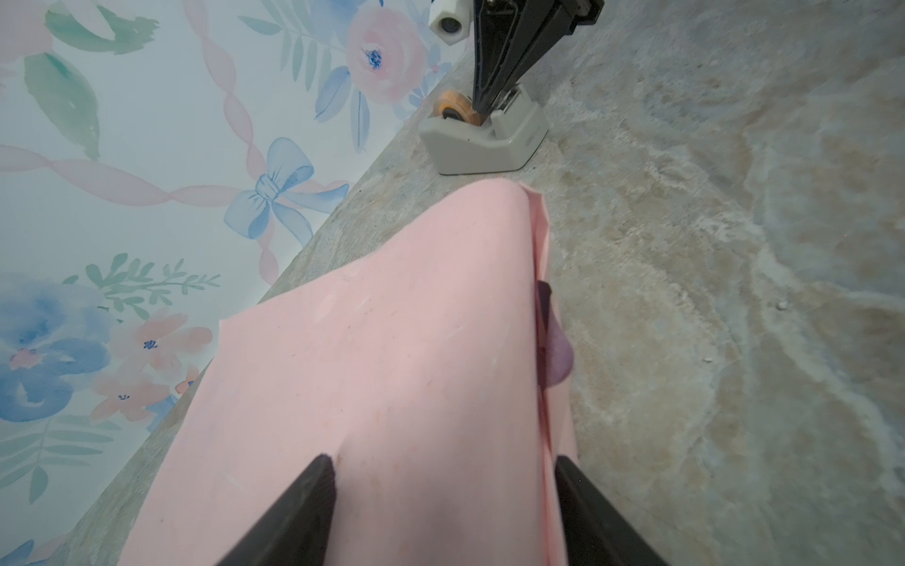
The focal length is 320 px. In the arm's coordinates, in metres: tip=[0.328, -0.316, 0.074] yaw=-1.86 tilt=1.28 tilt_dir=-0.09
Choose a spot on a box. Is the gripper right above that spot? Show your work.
Box: at (541, 297)
Where the gripper would land: (442, 473)
Error right in the image ≈ 0.042 m
Error up in the image ≈ 0.041 m
Image right, in the arm's axes = (cos(yaw), sin(yaw)) = (cos(-1.86), sin(-1.86)) = (-0.285, -0.958)
Image up, in the arm's axes = (-sin(yaw), cos(yaw)) = (0.958, -0.285)
Move = error right * image right + error up * image up = 0.042 * (-0.285, -0.958) + 0.041 * (0.958, -0.285) = (0.027, -0.052) m
Goal = tip + move = (0.328, -0.316) + (0.027, -0.052) = (0.355, -0.368) m
Length of the move = sqrt(0.027^2 + (-0.052)^2) = 0.059 m
Lined up (within 0.02 m)? 0.059 >= 0.02, so no
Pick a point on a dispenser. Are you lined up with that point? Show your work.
Dispenser: at (485, 142)
Where the gripper would land: (442, 473)
Error right in the image ≈ 0.023 m
Error up in the image ≈ 0.244 m
Image right, in the arm's axes = (cos(yaw), sin(yaw)) = (cos(-1.86), sin(-1.86)) = (-0.285, -0.958)
Image up, in the arm's axes = (-sin(yaw), cos(yaw)) = (0.958, -0.285)
Move = error right * image right + error up * image up = 0.023 * (-0.285, -0.958) + 0.244 * (0.958, -0.285) = (0.227, -0.092) m
Goal = tip + move = (0.328, -0.316) + (0.227, -0.092) = (0.555, -0.408) m
Length of the move = sqrt(0.227^2 + (-0.092)^2) = 0.245 m
Lined up (within 0.02 m)? 0.245 >= 0.02, so no
